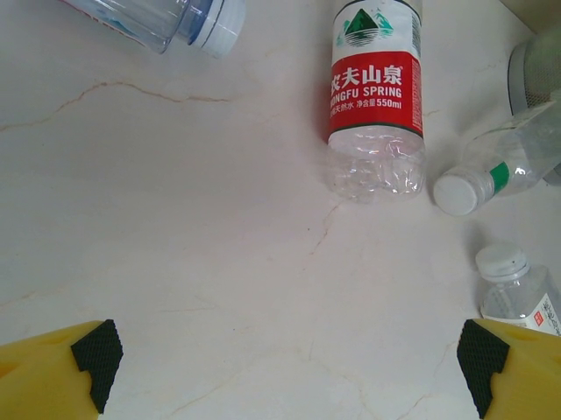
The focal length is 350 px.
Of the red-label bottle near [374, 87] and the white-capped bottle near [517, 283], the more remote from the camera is the white-capped bottle.
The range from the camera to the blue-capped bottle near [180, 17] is 0.161m.
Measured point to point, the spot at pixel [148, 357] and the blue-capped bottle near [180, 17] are 0.163m apart.
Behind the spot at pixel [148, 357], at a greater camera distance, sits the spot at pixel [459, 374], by 0.132m.
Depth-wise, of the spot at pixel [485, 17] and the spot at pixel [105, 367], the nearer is the spot at pixel [105, 367].
